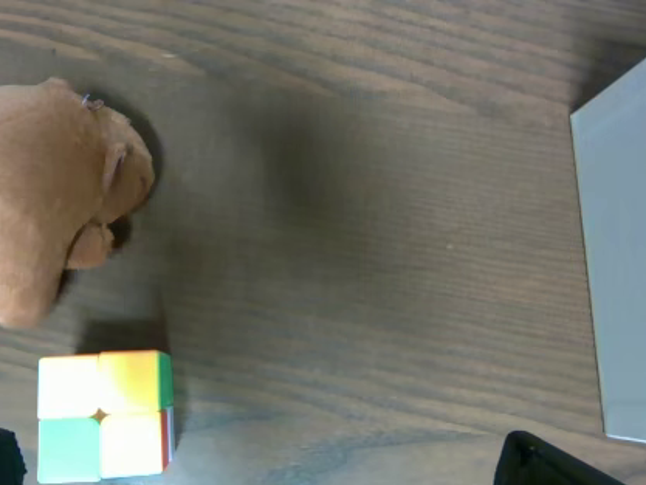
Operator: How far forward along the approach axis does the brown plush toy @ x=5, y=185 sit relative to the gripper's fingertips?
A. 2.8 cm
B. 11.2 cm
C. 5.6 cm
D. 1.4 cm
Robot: B
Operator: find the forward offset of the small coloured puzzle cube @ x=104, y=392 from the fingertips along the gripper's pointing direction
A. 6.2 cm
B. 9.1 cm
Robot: B
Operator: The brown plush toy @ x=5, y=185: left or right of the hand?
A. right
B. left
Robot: B
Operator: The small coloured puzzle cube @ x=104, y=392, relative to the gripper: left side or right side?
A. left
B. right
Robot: A
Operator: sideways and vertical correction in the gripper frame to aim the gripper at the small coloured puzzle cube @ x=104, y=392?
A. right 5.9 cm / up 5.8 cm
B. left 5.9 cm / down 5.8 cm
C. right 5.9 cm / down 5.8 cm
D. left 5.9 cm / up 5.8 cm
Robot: B
